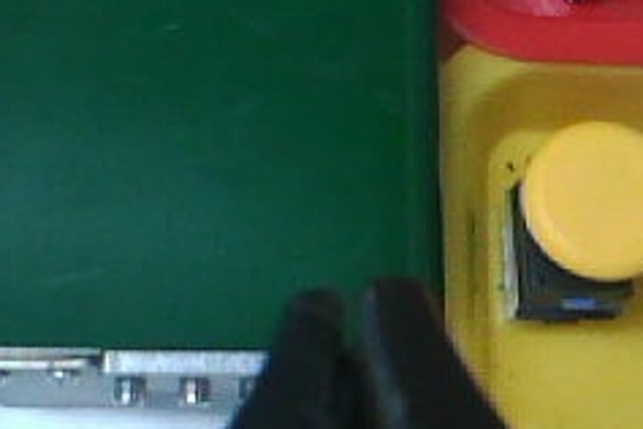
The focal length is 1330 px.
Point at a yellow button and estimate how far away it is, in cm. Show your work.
Position in the image: (603, 194)
Edge pixels: (602, 123), (602, 278)
Span in the image = 278 - 123 = 155 px
True span ≈ 3.6 cm
Distance from the camera = focal length × true span / span in the image = 1330 × 3.6 / 155 = 30.9 cm
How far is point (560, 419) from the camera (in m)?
0.362
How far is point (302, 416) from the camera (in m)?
0.089
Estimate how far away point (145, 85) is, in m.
0.321
